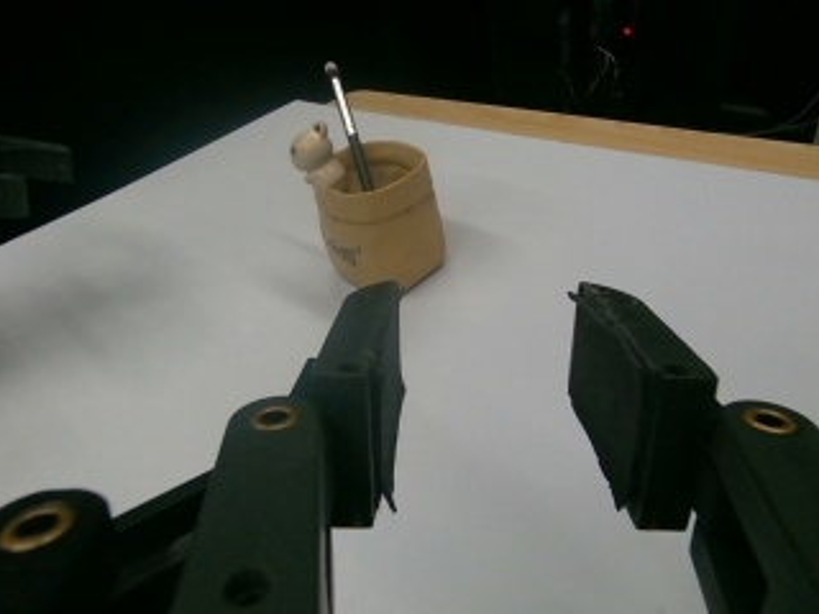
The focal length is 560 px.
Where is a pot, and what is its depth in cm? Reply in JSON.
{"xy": [385, 216], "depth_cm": 32.4}
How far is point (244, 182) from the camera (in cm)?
55.3
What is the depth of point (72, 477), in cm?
29.2
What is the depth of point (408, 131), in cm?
57.8
